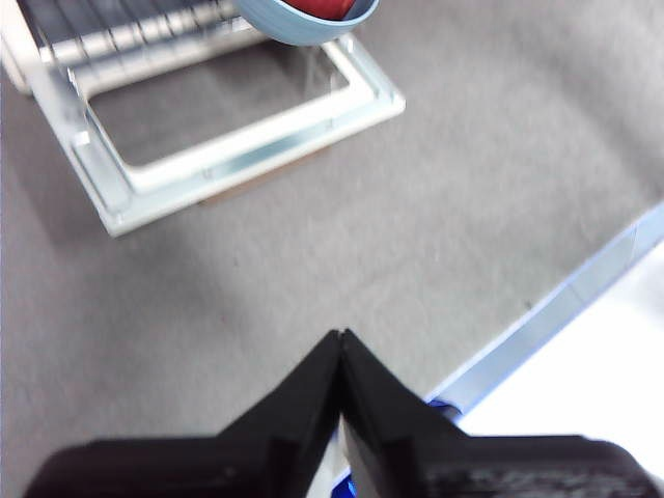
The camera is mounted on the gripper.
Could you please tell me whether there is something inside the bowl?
Yes, there is something red inside the bowl.
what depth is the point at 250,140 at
40.7 centimetres
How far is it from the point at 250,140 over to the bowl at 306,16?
11.0 centimetres
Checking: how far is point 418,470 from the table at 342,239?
38.4 centimetres
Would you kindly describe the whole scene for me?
The camera looks down on a grey, slightly mottled surface, with a white framed object at the upper left and a light blue bowl holding something red at the top edge. A black gripper reaches in from the bottom, with bits of bright blue visible near it. The lower right is a very bright white area beyond a pale bluish edge.
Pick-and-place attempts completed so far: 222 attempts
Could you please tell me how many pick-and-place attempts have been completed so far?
222 attempts
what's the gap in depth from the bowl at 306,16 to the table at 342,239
8.3 centimetres
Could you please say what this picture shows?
It shows a grey surface seen from above, with a white frame-like object and part of a light blue bowl near the top, and dark gripper fingers at the bottom.
